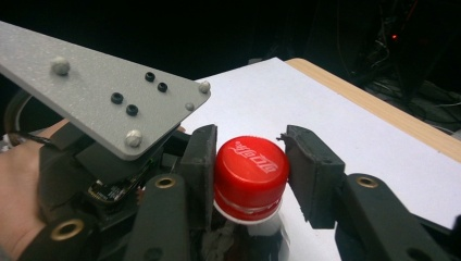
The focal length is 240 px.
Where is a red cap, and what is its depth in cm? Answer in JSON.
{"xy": [250, 169], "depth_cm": 8.8}
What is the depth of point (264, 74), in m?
0.566
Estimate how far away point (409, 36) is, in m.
1.710
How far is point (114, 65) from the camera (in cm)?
8.6
